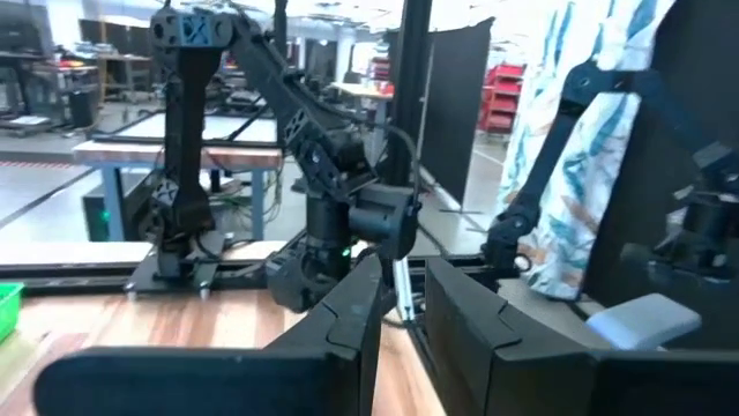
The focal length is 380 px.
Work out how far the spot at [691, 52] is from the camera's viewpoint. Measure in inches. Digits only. 62.8
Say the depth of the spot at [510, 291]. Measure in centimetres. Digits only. 232.9
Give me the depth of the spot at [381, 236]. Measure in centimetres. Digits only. 40.0
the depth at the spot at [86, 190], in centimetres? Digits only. 319.0
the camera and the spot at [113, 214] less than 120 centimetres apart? No.
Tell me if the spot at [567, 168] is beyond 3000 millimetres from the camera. No.
